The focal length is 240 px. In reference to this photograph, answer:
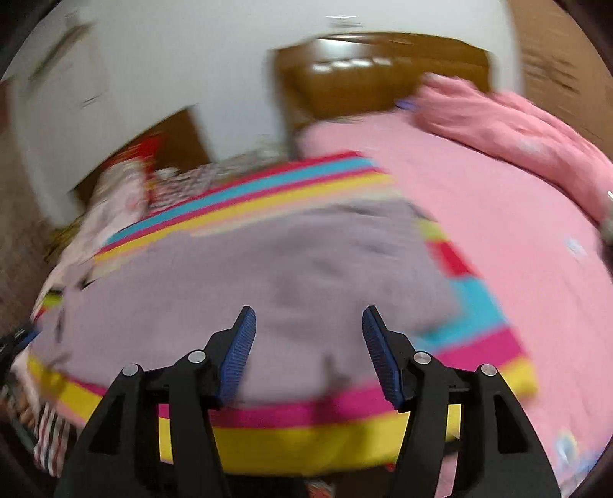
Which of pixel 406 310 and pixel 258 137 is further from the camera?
pixel 258 137

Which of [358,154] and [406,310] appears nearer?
[406,310]

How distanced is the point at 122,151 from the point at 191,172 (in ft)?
2.142

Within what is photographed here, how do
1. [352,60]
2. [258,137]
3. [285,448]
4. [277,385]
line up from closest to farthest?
1. [285,448]
2. [277,385]
3. [352,60]
4. [258,137]

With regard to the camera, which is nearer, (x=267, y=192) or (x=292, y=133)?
(x=267, y=192)

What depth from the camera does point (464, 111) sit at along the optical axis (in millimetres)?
631

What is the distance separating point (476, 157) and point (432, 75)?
2.062 ft

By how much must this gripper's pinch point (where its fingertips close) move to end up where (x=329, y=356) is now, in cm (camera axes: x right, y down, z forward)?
(1.6, 4.6, 4.7)

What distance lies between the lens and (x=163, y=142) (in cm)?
130.9

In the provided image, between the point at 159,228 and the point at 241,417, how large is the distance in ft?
1.575

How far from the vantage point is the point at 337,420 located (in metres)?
0.142

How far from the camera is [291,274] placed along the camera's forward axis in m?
0.240

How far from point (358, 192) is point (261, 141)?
1.337 m

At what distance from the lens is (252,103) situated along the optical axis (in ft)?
4.229

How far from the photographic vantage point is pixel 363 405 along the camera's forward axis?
0.476 ft

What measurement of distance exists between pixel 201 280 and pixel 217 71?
151.9 centimetres

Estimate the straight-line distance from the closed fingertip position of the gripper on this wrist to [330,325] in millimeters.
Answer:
70

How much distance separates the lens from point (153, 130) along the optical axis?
123.7 cm

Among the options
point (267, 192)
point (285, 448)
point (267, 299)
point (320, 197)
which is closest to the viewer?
point (285, 448)

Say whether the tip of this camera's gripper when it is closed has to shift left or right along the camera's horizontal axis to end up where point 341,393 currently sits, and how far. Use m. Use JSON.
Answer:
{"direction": "right", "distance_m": 0.024}

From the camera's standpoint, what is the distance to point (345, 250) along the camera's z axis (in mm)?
232

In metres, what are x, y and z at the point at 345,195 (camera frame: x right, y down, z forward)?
(0.063, -0.096, 0.380)

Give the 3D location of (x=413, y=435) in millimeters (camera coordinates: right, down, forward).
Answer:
(27, 46, 42)

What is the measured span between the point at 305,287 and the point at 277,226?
0.105 meters

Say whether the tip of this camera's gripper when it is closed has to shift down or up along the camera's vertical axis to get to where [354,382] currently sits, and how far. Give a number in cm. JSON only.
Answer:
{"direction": "down", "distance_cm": 6.1}

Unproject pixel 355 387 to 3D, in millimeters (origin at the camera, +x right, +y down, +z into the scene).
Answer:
(36, 100, 155)

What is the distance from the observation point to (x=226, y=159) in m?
1.512
